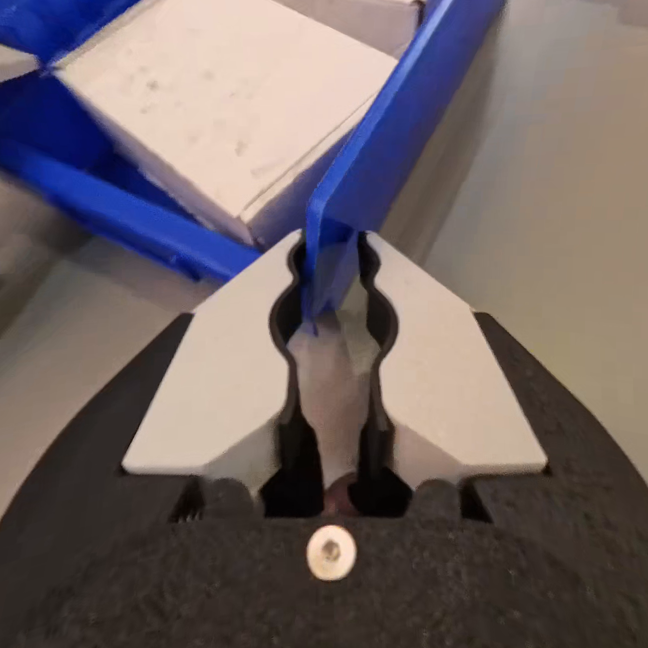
How far away does the spot at pixel (x=632, y=323) sit from the point where this was shot? Answer: The spot at pixel (x=632, y=323) sits about 17.3 cm away.
Depth reading at the spot at pixel (x=640, y=280)? Answer: Roughly 17.8 cm.
Of the two, the spot at pixel (x=46, y=223) and the spot at pixel (x=431, y=46), which one is farther back? Answer: The spot at pixel (x=46, y=223) is more distant.
Tell me how far into the scene the spot at pixel (x=249, y=159) sits, measured from the camera. Answer: Approximately 16.0 cm.
what is distance of the spot at pixel (x=41, y=437) to the camera Answer: 19.8 cm from the camera.
Depth to the spot at pixel (x=422, y=426), please. Answer: I'd say 7.1 cm.
distance from the spot at pixel (x=431, y=46) to the spot at pixel (x=249, y=159)? Answer: About 8.0 cm apart.
